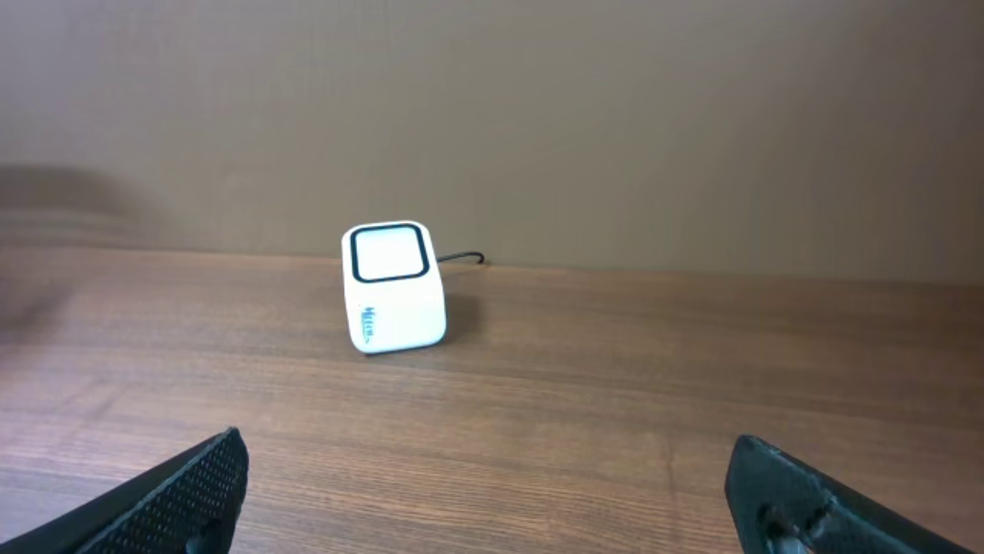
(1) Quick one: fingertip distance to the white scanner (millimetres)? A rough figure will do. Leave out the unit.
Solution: 378
